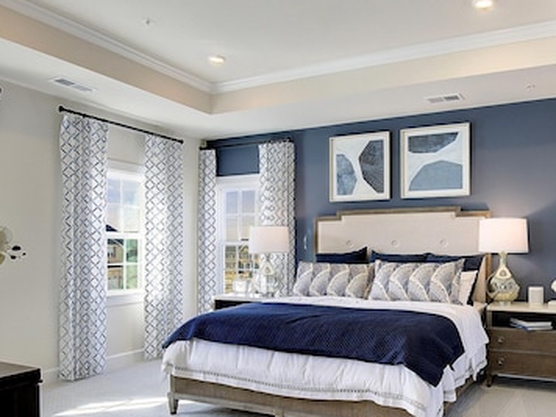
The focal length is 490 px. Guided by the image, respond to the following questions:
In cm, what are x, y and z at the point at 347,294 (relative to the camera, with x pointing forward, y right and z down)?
(467, 69, 84)

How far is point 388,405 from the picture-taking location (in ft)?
9.23

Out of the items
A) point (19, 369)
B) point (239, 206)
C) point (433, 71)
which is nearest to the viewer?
point (19, 369)

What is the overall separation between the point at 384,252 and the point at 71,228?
3065 millimetres

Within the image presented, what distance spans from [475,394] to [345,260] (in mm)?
1949

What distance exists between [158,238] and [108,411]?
7.48ft

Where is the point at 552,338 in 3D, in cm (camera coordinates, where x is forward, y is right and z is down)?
(365, 225, 107)

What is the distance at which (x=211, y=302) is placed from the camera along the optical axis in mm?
6040

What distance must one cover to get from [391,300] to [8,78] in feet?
12.4

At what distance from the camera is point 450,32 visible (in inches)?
148

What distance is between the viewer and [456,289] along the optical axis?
4.08 m

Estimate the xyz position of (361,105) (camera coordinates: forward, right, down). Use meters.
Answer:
(4.82, 0.84, -1.01)

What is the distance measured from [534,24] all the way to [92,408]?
14.7 feet

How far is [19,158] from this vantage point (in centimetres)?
476

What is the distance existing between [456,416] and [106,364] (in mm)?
3608

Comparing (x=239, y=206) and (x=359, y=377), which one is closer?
(x=359, y=377)

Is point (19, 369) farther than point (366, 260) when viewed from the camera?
No

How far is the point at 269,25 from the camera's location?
389cm

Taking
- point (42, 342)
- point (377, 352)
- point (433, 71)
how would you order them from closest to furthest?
point (377, 352)
point (433, 71)
point (42, 342)

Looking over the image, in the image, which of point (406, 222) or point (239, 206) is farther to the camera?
point (239, 206)

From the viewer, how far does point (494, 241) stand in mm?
4090

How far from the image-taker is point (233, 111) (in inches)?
209

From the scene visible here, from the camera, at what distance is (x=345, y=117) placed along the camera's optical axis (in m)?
5.35
